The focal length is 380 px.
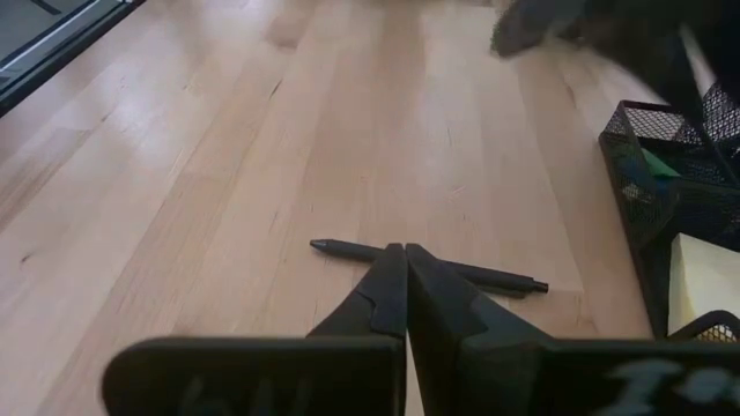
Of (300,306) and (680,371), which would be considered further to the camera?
(300,306)

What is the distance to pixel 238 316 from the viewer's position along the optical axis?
0.681 feet

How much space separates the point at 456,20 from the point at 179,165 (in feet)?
1.212

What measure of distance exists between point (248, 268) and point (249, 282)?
0.010 metres

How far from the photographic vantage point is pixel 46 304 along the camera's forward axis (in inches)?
8.26

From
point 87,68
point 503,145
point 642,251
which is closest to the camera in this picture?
point 642,251

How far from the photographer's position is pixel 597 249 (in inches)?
9.54

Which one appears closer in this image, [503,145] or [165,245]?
[165,245]

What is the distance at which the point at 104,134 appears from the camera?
310 mm

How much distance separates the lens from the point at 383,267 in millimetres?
90

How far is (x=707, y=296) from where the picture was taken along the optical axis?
19.9 cm

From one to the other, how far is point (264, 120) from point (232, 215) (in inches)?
4.23

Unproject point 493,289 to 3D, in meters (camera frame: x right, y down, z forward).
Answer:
(0.072, 0.048, 0.222)

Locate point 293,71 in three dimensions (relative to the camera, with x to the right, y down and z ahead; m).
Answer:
(-0.078, -0.139, 0.381)

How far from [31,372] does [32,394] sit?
12mm

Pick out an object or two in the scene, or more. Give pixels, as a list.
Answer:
- pen (476, 275)

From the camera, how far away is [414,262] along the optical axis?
0.304ft

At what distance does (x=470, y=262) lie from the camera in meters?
0.234
